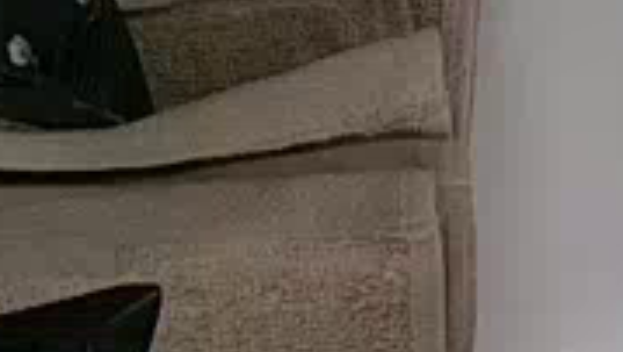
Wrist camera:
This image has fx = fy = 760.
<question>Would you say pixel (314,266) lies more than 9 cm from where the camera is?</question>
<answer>Yes</answer>
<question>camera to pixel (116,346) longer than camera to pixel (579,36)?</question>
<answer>No</answer>
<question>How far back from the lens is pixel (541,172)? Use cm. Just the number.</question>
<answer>23.6</answer>
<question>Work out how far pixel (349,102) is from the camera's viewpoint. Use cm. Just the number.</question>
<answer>20.5</answer>
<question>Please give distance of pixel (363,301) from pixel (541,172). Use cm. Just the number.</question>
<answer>7.7</answer>
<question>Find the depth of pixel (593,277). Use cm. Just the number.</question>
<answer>24.6</answer>
